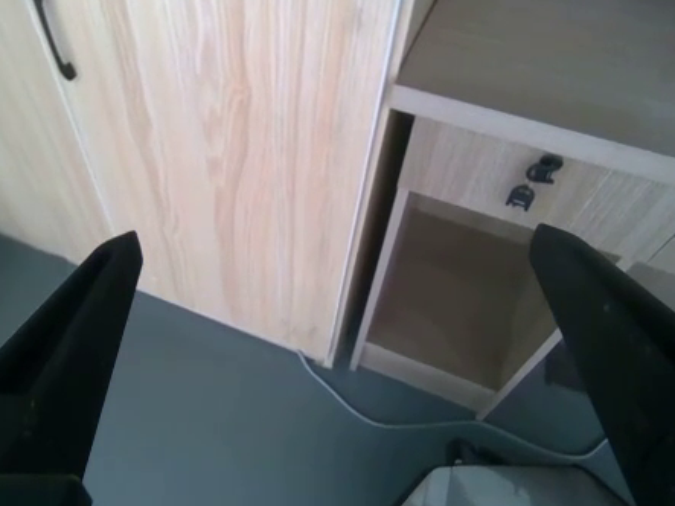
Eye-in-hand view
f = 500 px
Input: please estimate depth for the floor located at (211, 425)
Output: roughly 910 millimeters
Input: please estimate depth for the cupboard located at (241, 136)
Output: roughly 595 millimeters
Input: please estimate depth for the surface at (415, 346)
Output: roughly 952 millimeters
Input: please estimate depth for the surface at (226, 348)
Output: roughly 1015 millimeters
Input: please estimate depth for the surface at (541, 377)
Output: roughly 1089 millimeters
